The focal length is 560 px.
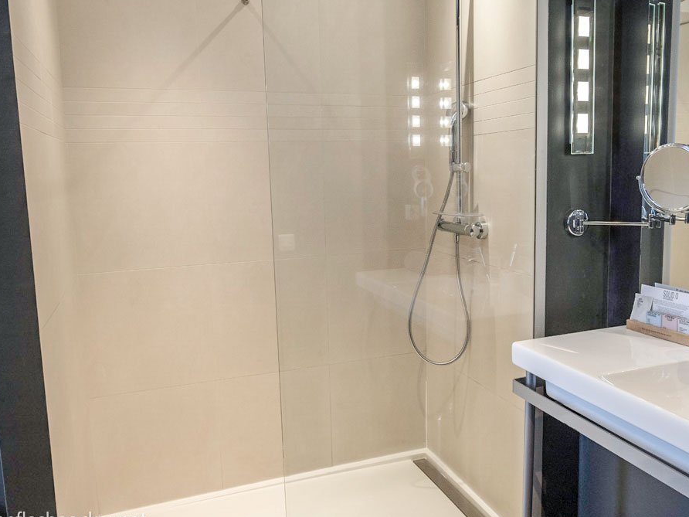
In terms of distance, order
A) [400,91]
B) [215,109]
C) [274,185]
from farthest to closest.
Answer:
[215,109], [274,185], [400,91]

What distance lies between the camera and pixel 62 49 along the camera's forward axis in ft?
7.26

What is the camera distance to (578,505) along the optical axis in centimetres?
193

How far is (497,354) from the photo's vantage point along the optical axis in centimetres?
187

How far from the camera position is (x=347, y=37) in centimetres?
163

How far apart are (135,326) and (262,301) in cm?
54

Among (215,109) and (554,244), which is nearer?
(554,244)

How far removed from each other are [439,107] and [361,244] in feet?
1.58

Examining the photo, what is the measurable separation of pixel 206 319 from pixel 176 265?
274mm

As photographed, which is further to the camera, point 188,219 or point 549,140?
point 188,219

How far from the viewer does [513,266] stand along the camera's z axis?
1.81 meters

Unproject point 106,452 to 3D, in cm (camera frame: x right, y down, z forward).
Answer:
(-102, 83, 245)

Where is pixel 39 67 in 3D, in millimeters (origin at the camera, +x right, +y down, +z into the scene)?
(-929, -582, 1716)

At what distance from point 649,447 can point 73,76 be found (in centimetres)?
233

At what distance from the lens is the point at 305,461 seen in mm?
1865

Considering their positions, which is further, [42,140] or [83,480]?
[83,480]

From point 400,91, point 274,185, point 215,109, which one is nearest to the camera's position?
point 400,91

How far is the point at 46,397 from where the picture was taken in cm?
150

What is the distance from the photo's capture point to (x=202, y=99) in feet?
7.84

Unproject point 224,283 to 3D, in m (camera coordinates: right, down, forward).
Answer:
(-0.53, 0.11, 2.50)

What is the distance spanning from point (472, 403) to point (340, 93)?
1.11 metres

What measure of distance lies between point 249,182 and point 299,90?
84cm

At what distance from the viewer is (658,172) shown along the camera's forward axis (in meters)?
1.52
